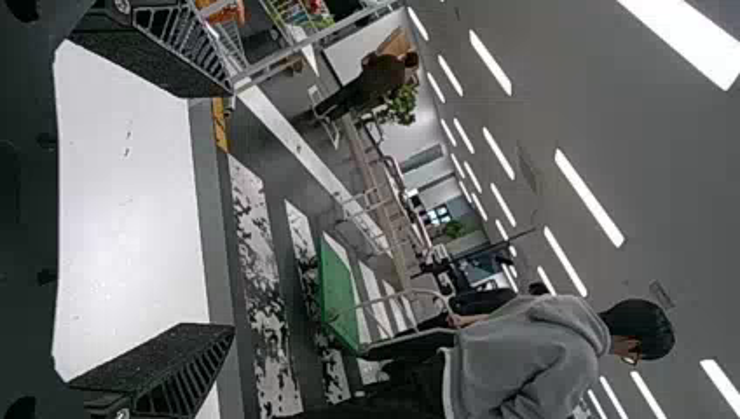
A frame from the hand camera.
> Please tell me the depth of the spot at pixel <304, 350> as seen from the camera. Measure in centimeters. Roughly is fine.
approx. 240 cm
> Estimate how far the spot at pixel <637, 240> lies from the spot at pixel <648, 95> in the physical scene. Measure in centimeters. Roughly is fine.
approx. 157 cm
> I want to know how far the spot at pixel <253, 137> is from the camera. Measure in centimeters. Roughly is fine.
approx. 311 cm
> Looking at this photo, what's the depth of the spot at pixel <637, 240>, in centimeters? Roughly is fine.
approx. 354 cm
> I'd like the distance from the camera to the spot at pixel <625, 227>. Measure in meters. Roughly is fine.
approx. 3.66 m
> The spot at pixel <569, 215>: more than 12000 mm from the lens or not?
nope
